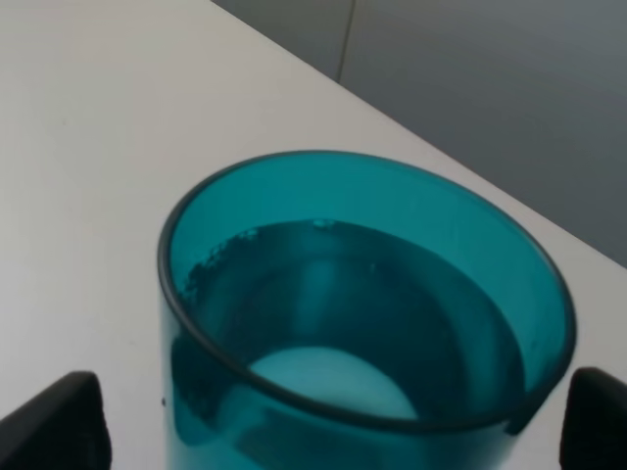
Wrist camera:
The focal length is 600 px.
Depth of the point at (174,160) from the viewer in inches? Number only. 10.2
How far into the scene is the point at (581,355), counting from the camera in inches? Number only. 8.5
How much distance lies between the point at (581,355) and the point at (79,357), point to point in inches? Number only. 6.7
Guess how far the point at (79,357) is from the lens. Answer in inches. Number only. 7.0
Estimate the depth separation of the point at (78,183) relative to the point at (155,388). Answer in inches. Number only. 2.4
